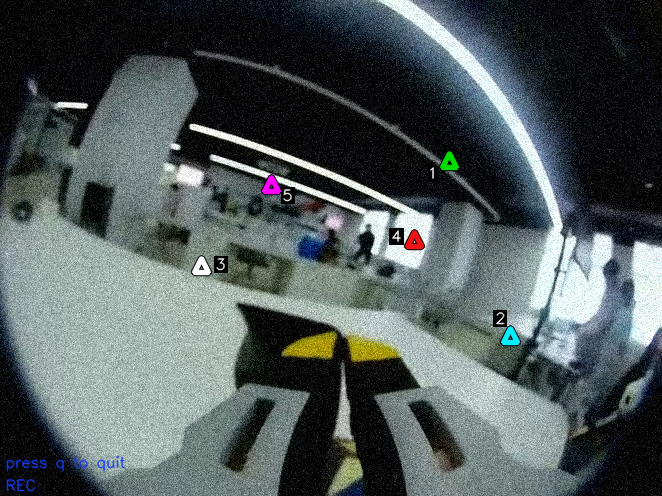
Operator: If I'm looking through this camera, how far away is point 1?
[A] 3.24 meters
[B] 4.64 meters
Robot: A
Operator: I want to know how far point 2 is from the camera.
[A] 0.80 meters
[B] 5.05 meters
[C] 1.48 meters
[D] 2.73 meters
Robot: C
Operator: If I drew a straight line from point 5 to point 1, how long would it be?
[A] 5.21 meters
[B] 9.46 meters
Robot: A
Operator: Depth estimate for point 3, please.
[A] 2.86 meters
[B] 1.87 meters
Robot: B
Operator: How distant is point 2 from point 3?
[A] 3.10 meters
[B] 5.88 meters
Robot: A
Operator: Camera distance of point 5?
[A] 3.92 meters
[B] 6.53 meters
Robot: B
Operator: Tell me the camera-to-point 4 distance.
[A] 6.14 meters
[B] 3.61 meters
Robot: A
